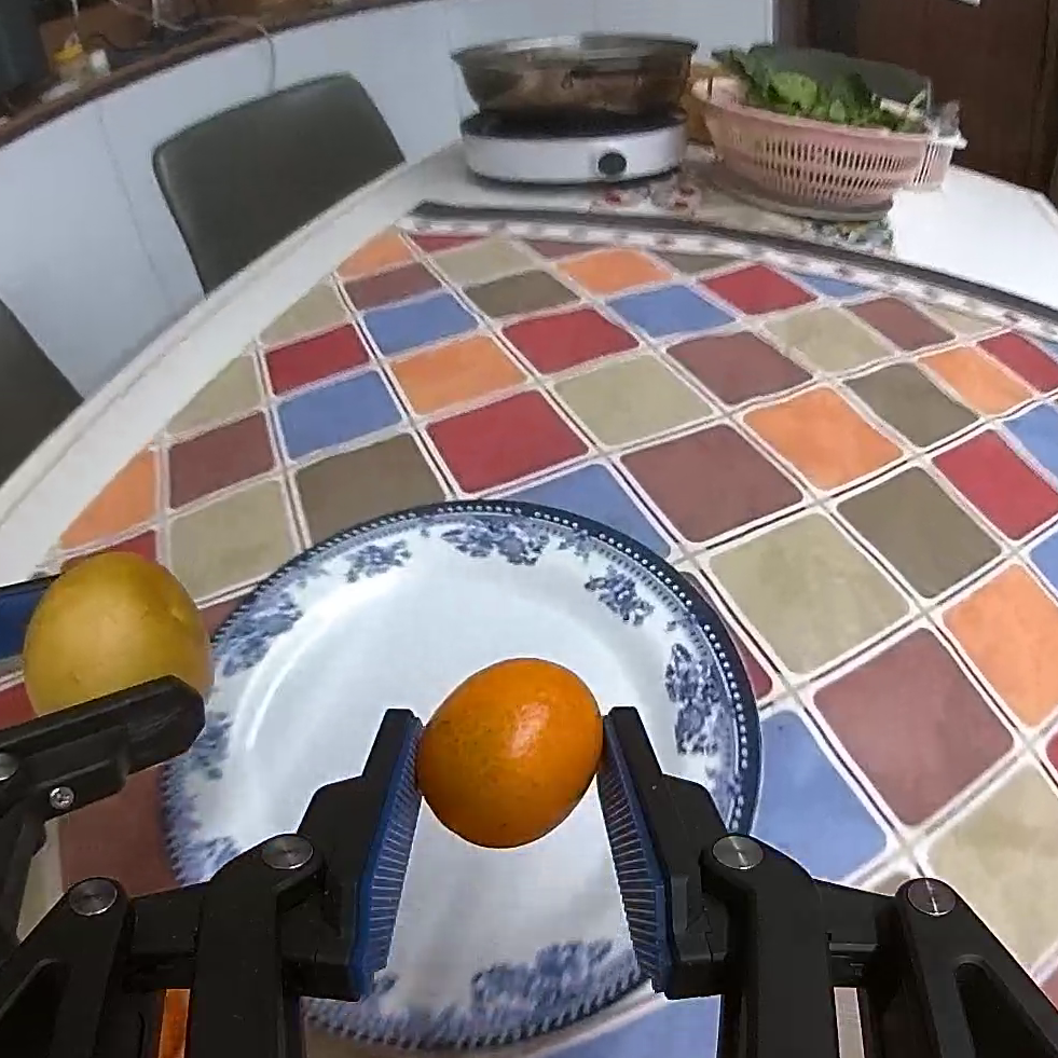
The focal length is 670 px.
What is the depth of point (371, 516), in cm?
31.8
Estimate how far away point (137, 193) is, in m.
0.85
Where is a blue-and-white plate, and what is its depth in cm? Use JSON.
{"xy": [508, 947], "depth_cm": 17.8}
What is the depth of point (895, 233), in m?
0.51
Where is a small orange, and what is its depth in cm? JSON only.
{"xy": [508, 757], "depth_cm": 10.2}
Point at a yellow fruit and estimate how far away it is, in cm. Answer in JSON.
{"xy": [112, 626], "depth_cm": 12.5}
